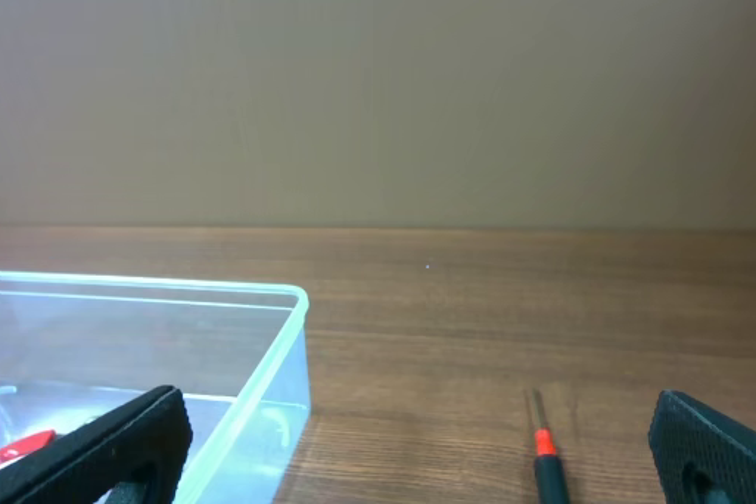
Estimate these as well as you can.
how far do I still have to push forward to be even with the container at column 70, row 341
about 22.2 centimetres
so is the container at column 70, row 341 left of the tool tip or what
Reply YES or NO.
YES
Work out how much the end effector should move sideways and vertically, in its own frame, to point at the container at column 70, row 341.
left by 27.0 centimetres, down by 15.1 centimetres
